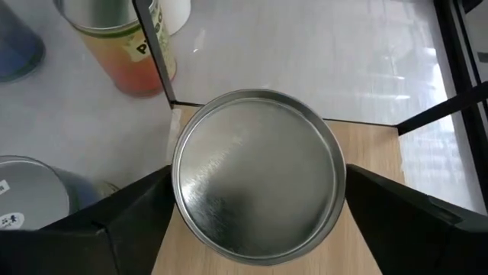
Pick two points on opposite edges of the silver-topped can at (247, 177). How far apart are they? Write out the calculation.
Physical span ≈ 6.8 cm
Opposite edges: (171, 177), (345, 177)
Span in the image = 345 - 171 = 174 px
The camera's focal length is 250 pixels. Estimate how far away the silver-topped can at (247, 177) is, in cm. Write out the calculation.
Distance = focal length * physical span / span in the image = 250 * 6.8 / 174 = 9.8 cm
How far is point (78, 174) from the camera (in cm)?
22.1
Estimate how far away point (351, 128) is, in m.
0.214
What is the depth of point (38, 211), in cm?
12.9
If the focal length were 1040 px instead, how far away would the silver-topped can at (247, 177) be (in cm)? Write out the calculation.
Distance = focal length * physical span / span in the image = 1040 * 6.8 / 174 = 40.6 cm
